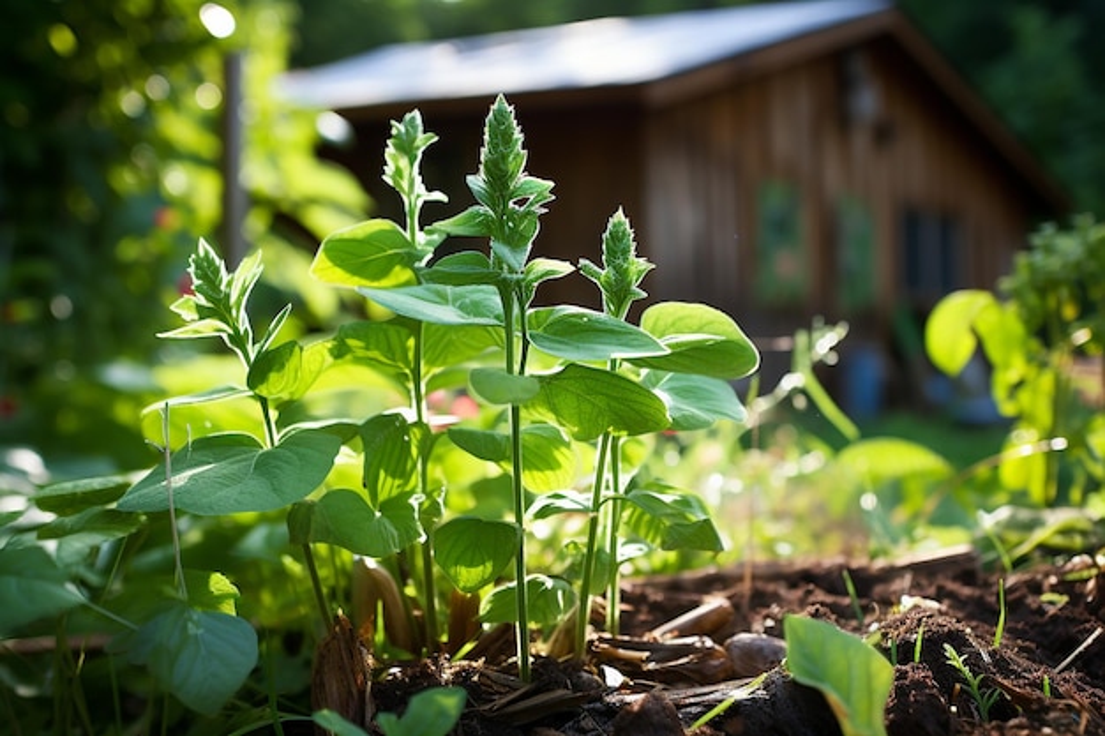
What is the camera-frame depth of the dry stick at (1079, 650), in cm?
96.2
